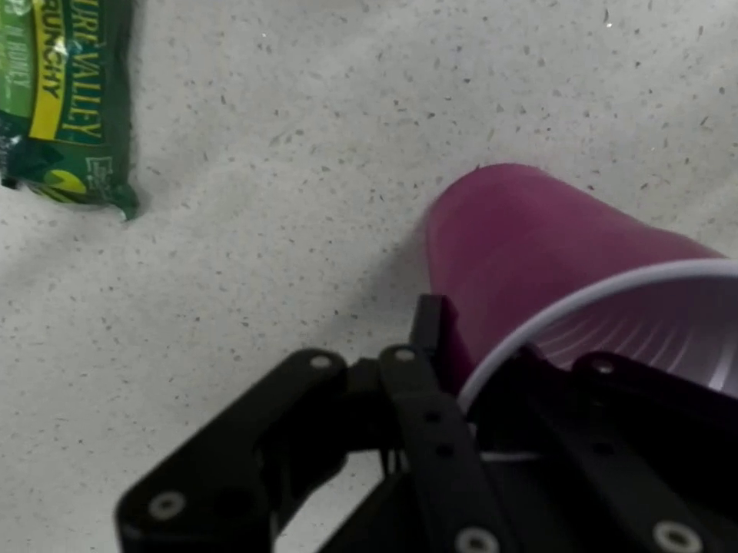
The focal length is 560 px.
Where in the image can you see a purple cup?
(531, 230)

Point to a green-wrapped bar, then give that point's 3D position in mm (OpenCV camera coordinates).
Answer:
(63,100), at (-97, -56, 173)

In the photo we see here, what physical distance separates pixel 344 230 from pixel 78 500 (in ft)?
0.706

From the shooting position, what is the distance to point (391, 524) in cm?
8.5

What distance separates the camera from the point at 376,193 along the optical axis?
220 mm

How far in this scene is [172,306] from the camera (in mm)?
241

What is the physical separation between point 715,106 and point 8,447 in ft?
1.140

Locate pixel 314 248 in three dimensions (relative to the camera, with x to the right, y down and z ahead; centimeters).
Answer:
(-2.2, -1.2, 23.0)

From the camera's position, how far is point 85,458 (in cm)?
28.2

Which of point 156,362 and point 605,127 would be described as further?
point 156,362

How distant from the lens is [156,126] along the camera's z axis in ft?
0.668

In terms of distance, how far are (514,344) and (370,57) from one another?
12.4 centimetres

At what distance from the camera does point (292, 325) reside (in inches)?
9.72

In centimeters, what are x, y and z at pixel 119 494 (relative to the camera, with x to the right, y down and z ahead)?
(-13.4, 11.7, 29.5)

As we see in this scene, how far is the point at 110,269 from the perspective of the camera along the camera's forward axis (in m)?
0.232

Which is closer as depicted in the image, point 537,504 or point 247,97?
point 537,504

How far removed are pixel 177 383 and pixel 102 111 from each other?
132 mm

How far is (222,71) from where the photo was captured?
0.197 m

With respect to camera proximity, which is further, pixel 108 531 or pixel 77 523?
pixel 77 523
